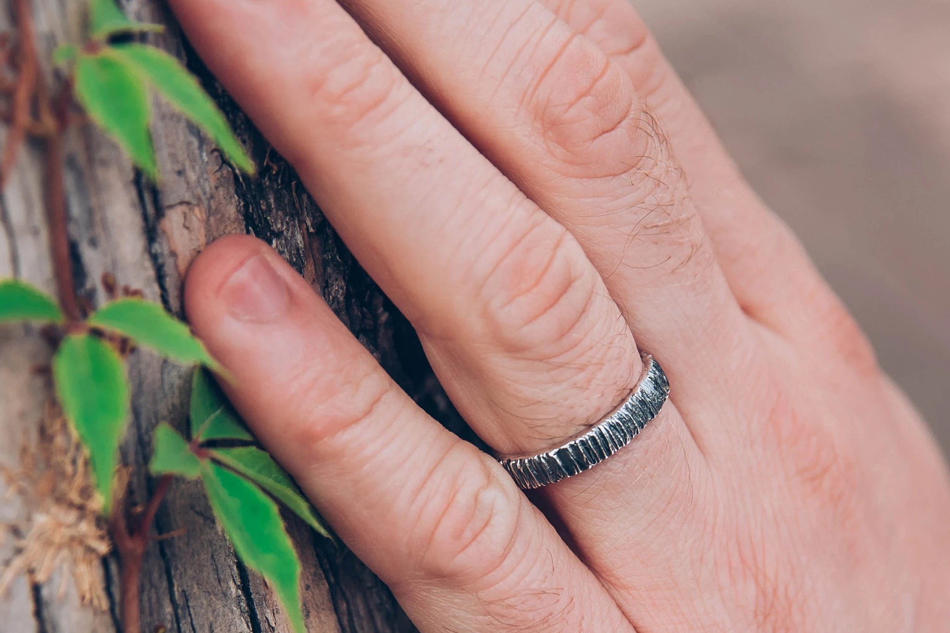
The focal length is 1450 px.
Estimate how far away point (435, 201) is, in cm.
15.5
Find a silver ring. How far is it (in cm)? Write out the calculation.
Position in the image: (597, 435)
Edge pixels: (520, 486), (668, 385)
Span in the image = √((668 − 520)² + (486 − 385)²) = 179 px
True span ≈ 2.1 cm
Distance = focal length × true span ÷ span in the image = 1450 × 2.1 ÷ 179 = 17.0 cm
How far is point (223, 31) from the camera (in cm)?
14.3
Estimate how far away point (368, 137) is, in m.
0.151
